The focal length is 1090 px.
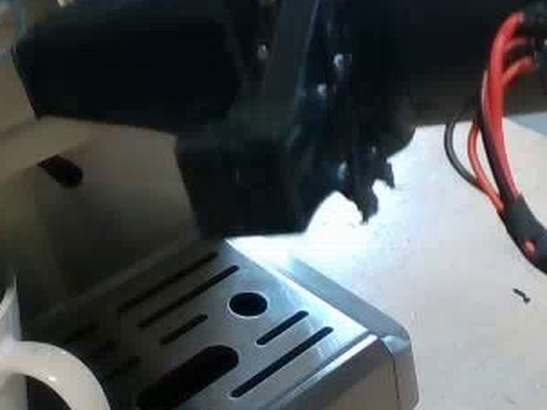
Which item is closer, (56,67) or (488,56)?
(488,56)

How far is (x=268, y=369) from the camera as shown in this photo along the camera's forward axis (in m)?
0.49

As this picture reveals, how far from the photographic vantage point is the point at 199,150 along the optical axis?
18.6 cm

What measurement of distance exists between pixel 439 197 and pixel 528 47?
509 mm

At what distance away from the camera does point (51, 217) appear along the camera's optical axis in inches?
19.10

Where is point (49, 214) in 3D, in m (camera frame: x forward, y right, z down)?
(0.483, -0.100, 0.004)

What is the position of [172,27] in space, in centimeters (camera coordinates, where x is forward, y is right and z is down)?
(23.9, -2.2, -3.9)

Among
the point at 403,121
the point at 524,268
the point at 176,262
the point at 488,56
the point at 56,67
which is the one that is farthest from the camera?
the point at 524,268

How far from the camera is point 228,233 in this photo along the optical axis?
0.19 m

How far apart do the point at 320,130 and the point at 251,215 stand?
0.073 feet

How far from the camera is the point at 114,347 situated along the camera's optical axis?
502mm

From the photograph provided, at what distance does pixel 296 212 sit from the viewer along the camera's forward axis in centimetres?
18.7

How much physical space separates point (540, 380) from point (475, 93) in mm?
391

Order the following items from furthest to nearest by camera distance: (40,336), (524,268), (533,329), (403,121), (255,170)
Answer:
(524,268)
(533,329)
(40,336)
(403,121)
(255,170)

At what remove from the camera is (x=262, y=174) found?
0.605 feet

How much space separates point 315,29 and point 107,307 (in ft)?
1.12

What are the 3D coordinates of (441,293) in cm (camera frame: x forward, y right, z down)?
(63.8, 9.6, 5.1)

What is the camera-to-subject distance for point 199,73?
24.3 centimetres

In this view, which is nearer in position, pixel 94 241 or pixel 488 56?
pixel 488 56

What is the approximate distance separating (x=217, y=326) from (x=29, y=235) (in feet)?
0.33

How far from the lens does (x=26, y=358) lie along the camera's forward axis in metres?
0.37

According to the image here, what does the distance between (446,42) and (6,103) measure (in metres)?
0.14

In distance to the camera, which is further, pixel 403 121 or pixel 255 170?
pixel 403 121
